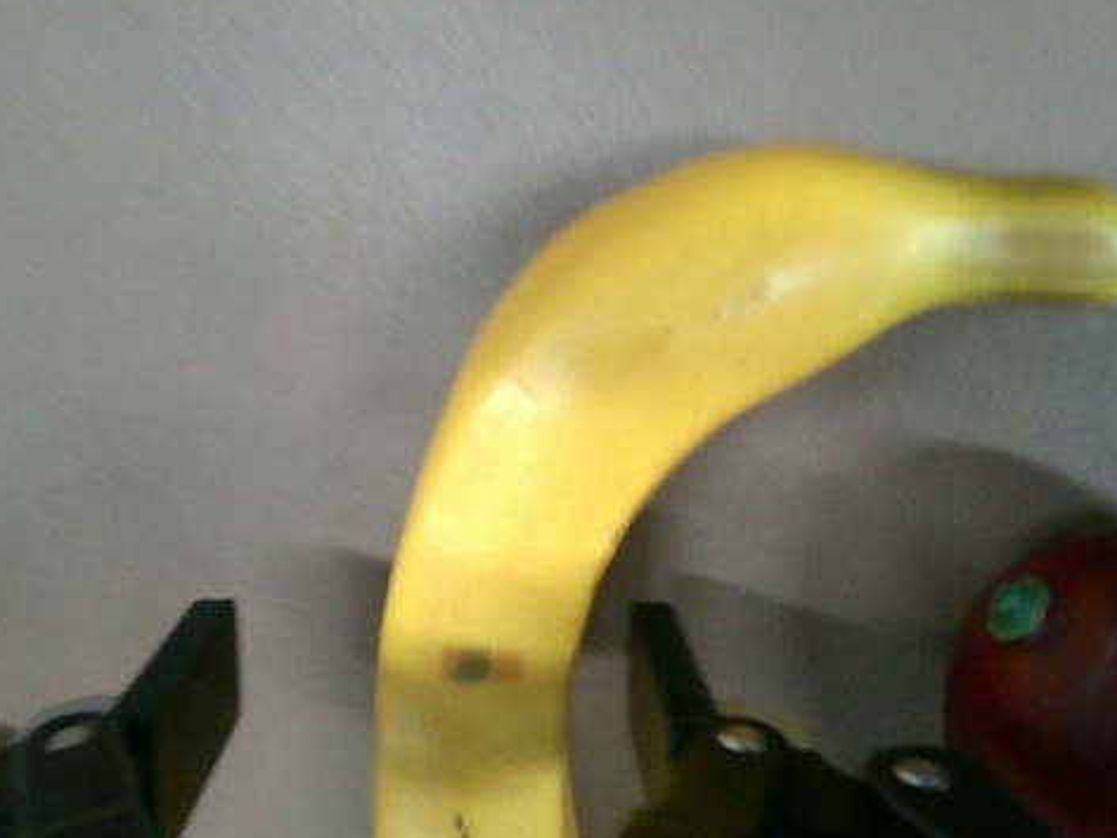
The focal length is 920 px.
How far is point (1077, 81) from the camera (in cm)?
14.1
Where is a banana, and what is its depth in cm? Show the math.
Location: (734, 273)
Edge pixels: (376, 759), (932, 170)
Span in pixels = sqrt((932 - 376)^2 + (759 - 170)^2) = 810 px
Actual span ≈ 12.2 cm
Depth = focal length * actual span / span in pixels = 920 * 12.2 / 810 = 13.9 cm
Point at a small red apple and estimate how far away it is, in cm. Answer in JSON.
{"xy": [1092, 671], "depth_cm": 11.4}
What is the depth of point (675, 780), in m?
0.104
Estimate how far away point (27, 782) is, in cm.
10.3
